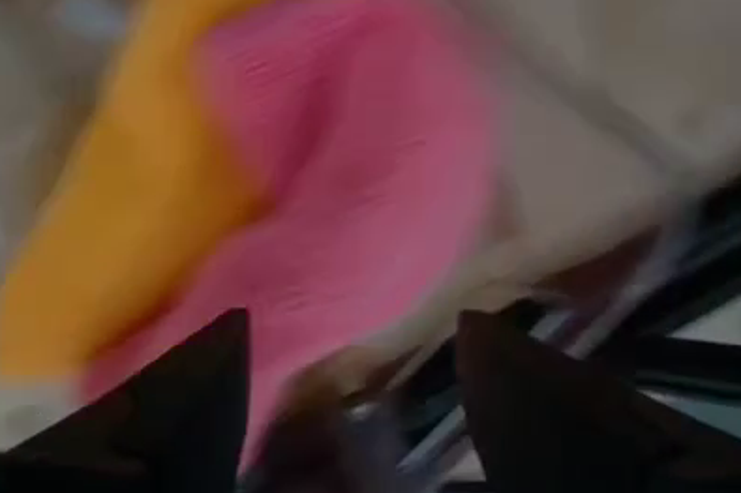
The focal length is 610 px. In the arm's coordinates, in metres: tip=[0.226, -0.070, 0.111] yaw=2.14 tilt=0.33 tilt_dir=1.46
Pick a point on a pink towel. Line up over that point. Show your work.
Pink towel: pixel (346, 90)
Spot straight below the gripper: (271, 156)
Error right in the image ≈ 0.022 m
Error up in the image ≈ 0.019 m
Image right, in the arm's axes = (cos(yaw), sin(yaw)) = (cos(2.14), sin(2.14)) = (-0.539, 0.842)
Image up, in the arm's axes = (-sin(yaw), cos(yaw)) = (-0.842, -0.539)
Move = error right · image right + error up · image up = 0.022 · (-0.539, 0.842) + 0.019 · (-0.842, -0.539) = (-0.028, 0.008) m
Goal = tip + move = (0.226, -0.070) + (-0.028, 0.008) = (0.198, -0.062) m
Distance to move = √((-0.028)² + 0.008²) = 0.029 m
Lined up before the move (within 0.02 m)? 0.029 ≥ 0.02, so no
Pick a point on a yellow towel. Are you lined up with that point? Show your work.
Yellow towel: pixel (152, 194)
Spot straight below the gripper: (271, 156)
Error right in the image ≈ -0.035 m
Error up in the image ≈ -0.007 m
Image right, in the arm's axes = (cos(yaw), sin(yaw)) = (cos(2.14), sin(2.14)) = (-0.539, 0.842)
Image up, in the arm's axes = (-sin(yaw), cos(yaw)) = (-0.842, -0.539)
Move = error right · image right + error up · image up = -0.035 · (-0.539, 0.842) + (-0.007) · (-0.842, -0.539) = (0.025, -0.026) m
Goal = tip + move = (0.226, -0.070) + (0.025, -0.026) = (0.251, -0.096) m
Distance to move = √(0.025² + (-0.026)²) = 0.036 m
Lined up (within 0.02 m)? 0.036 ≥ 0.02, so no
